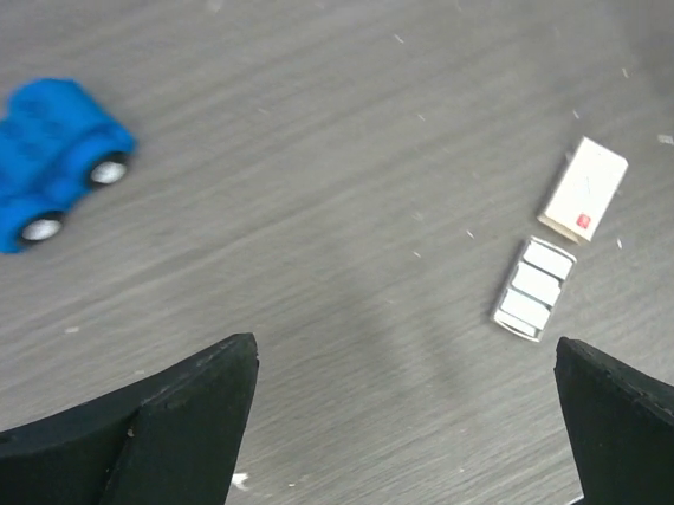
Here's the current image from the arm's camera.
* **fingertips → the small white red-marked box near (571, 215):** 191 mm.
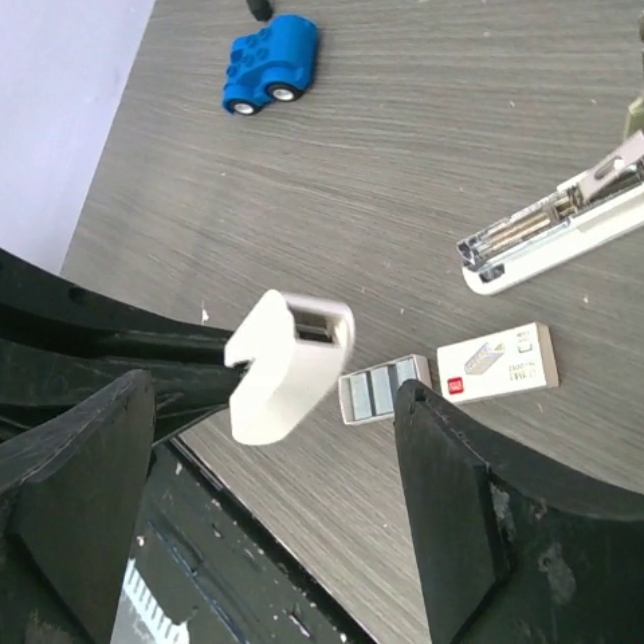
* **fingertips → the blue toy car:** 354 mm.
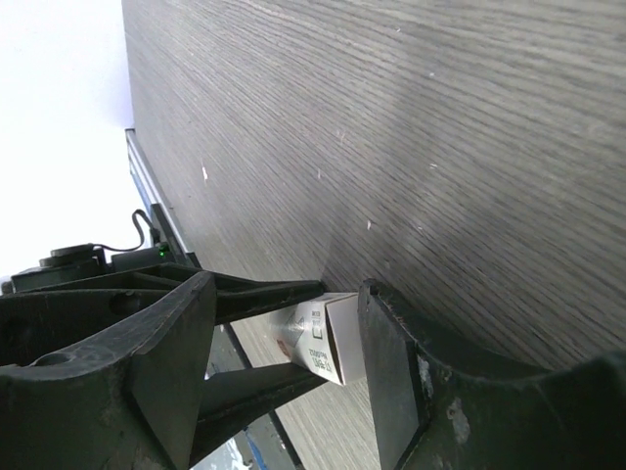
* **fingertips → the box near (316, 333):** 24 mm.
